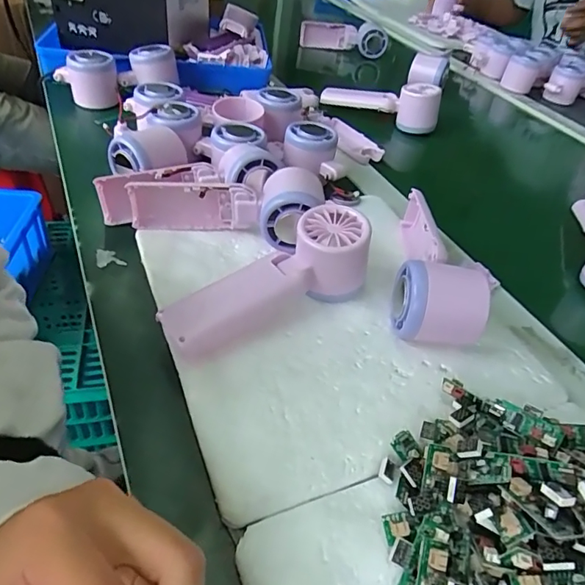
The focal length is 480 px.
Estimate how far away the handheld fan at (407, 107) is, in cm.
68.6
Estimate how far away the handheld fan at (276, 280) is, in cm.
33.6
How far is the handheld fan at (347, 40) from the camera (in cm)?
92.3
